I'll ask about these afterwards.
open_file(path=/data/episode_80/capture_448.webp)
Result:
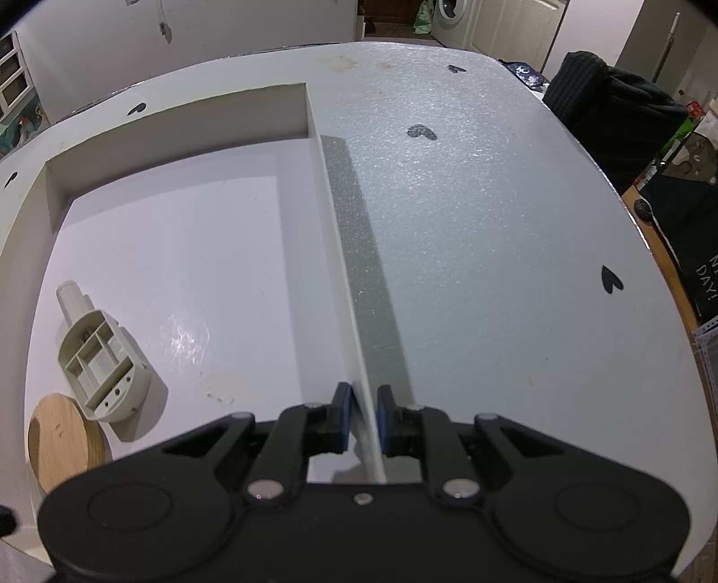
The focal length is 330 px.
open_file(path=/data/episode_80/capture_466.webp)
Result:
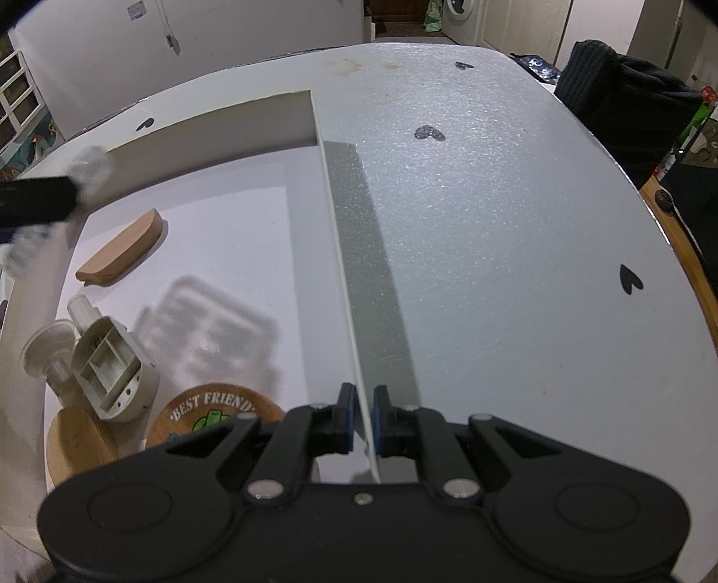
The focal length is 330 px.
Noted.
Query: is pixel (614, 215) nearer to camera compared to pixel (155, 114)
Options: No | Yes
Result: Yes
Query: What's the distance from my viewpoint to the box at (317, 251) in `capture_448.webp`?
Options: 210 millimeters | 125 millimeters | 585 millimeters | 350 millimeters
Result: 210 millimeters
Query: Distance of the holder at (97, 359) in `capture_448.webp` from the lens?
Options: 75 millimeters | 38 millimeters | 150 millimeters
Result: 150 millimeters
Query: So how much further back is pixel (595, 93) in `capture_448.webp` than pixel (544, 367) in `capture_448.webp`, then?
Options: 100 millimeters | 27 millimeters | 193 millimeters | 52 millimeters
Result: 100 millimeters
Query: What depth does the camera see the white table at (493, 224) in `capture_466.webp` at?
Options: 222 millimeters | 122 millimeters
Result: 222 millimeters
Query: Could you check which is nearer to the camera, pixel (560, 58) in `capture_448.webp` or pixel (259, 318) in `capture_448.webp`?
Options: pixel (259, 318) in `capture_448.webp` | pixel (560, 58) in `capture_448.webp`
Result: pixel (259, 318) in `capture_448.webp`
